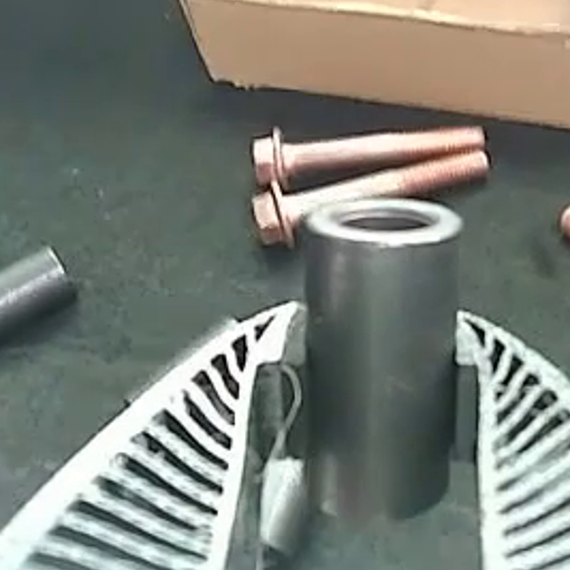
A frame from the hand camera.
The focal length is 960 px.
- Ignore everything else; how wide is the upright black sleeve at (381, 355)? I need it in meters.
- Around 0.019m.
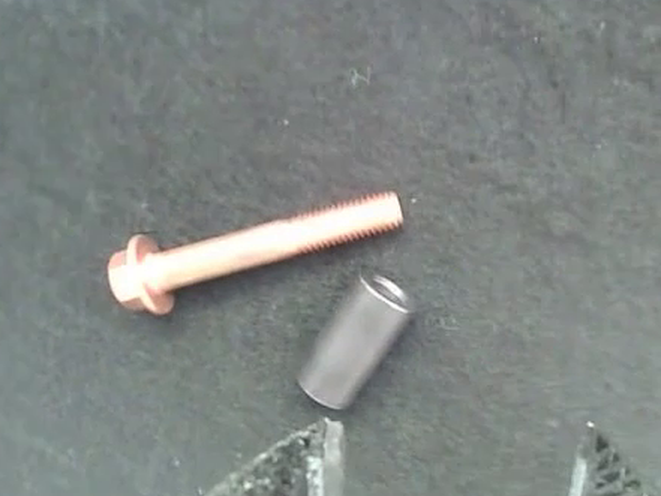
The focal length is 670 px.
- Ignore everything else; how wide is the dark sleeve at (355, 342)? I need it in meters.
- Around 0.016m.
